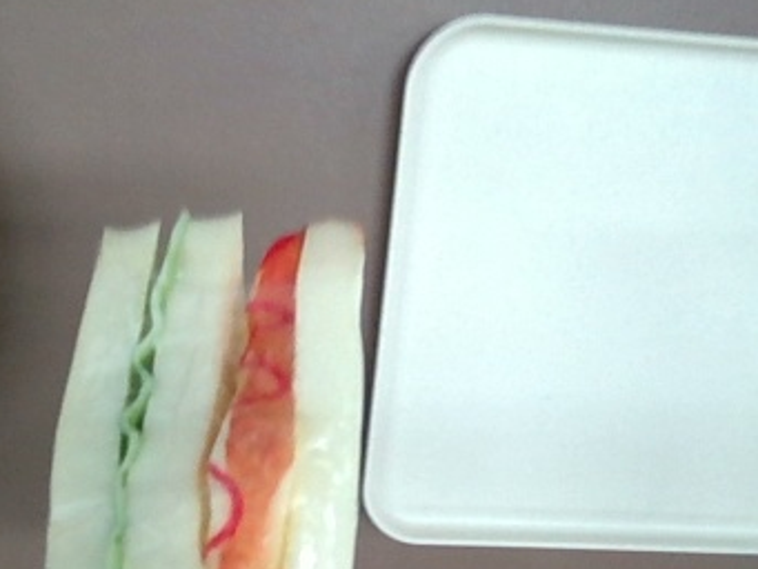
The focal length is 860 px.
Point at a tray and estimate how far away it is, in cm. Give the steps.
Pixel: (701, 290)
Opposite edges: (686, 552), (702, 37)
Size in pixels = √((702 − 686)² + (552 − 37)²) = 515 px
True size ≈ 27.3 cm
Distance = focal length × true size / size in pixels = 860 × 27.3 / 515 = 45.6 cm
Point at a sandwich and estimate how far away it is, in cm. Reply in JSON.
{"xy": [198, 510], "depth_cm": 12.3}
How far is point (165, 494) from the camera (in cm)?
12.4
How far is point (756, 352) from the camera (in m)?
0.450
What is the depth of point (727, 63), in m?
0.397
